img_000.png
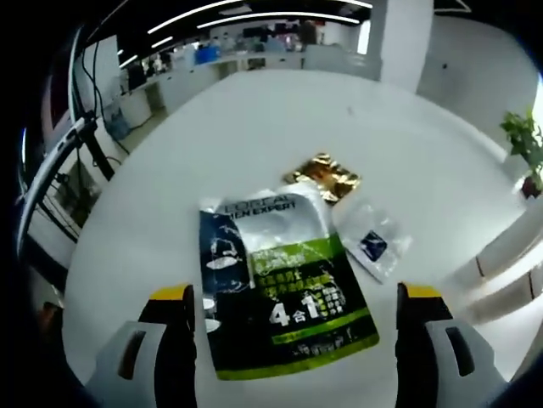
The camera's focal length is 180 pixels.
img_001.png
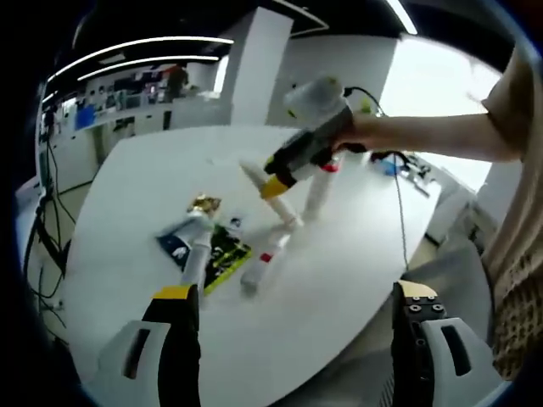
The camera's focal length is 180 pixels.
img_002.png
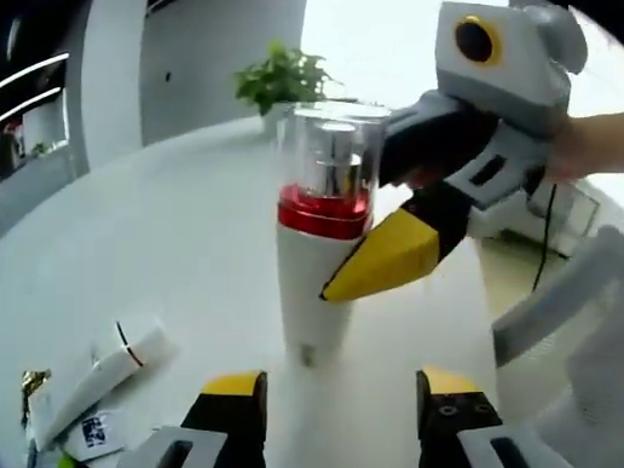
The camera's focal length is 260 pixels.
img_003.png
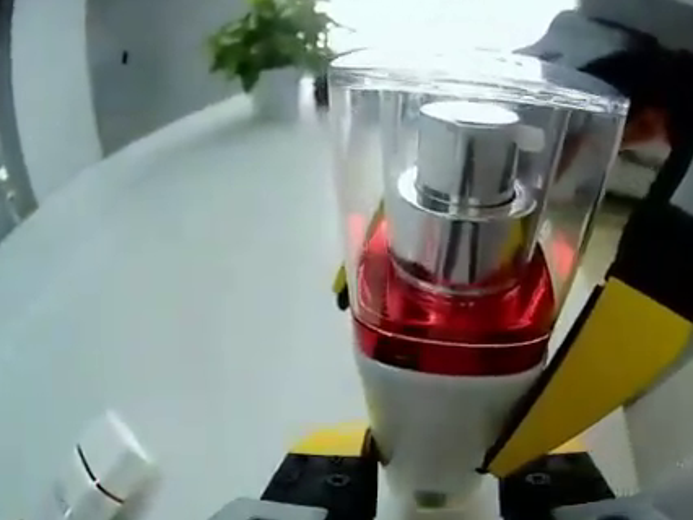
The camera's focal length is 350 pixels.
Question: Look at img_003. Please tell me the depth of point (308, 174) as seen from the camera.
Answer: 45.5 centimetres

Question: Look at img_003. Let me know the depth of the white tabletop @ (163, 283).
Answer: 29.1 centimetres

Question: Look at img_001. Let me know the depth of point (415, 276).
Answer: 29.0 centimetres

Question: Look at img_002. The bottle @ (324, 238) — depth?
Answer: 9.9 centimetres

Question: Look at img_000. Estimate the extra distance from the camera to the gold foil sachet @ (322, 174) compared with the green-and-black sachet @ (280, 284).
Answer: 7.3 centimetres

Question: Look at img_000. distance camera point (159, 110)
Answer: 217.5 centimetres

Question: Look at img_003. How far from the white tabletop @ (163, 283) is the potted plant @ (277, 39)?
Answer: 65.8 centimetres

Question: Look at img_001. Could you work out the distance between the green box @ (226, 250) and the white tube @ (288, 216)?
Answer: 12.9 centimetres

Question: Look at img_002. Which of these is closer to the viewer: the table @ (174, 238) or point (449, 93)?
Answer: point (449, 93)

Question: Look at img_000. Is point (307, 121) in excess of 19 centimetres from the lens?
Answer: yes

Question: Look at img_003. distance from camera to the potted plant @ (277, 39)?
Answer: 68.2 centimetres

